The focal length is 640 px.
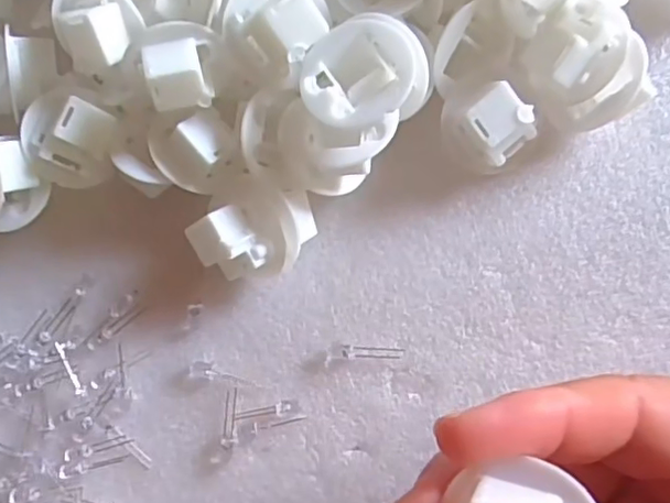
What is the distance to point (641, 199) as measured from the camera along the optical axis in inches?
8.07

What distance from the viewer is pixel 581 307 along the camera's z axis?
0.672 feet

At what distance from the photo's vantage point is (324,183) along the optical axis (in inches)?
8.01

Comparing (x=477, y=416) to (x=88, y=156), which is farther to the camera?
(x=88, y=156)

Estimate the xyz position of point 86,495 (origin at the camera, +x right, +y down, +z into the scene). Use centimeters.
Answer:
(-8.6, 8.4, 22.0)

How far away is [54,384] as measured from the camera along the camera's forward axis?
0.224m

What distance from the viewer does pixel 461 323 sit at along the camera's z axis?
0.688ft

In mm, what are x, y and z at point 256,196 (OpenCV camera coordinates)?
(-25, -17, 203)

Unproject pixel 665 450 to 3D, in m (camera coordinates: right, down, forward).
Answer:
(0.069, 0.042, 0.133)

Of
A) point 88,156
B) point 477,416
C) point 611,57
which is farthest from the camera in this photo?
point 88,156

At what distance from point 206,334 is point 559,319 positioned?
0.118 metres

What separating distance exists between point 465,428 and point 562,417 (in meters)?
0.020

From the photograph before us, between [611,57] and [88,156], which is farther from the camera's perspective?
[88,156]

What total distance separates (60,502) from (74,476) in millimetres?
11

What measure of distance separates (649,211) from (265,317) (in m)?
0.131

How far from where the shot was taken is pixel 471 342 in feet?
0.685

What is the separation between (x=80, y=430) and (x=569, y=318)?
0.554 feet

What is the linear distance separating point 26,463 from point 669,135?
244mm

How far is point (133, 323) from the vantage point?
8.85 inches

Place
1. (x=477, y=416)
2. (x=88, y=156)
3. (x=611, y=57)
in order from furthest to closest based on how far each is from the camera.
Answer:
(x=88, y=156)
(x=611, y=57)
(x=477, y=416)

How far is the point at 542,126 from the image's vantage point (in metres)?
0.208

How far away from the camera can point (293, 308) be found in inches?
8.61

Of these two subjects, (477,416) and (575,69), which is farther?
(575,69)
